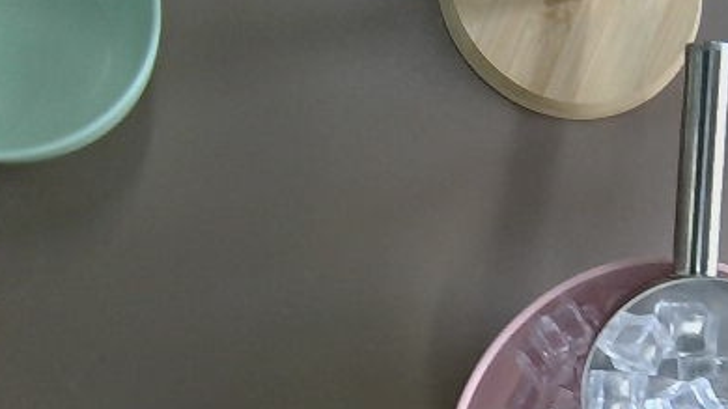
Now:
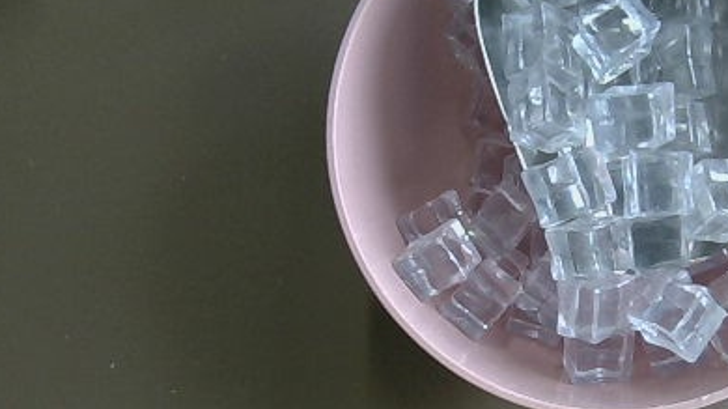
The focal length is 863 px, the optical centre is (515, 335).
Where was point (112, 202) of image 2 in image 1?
out of view
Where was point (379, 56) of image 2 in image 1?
[480, 382]
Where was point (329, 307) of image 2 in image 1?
out of view
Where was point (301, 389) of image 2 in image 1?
out of view
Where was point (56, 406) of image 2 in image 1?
out of view
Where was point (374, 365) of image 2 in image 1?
out of view
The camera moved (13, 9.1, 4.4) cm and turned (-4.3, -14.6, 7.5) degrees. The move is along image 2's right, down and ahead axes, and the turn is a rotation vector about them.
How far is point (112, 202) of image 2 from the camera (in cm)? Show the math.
In image 1: out of view, so can't triangulate
Depth ≈ 40.3 cm
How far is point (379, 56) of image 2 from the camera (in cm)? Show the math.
In image 1: (480, 382)
Lens distortion: small
Without the rotation = (480, 382) rotated by (4.3, 14.6, -7.5) degrees = (705, 307)
Parallax in x = 705 − 379 = 326 px
Pixels from centre = 705 − 515 = 190 px
Depth = (focal length × move right − pixels from centre × move ahead) ÷ parallax = (863 × 13 − 190 × 4.4) ÷ 326 = (11219 − 836) ÷ 326 = 10383 ÷ 326 = 31.8 cm
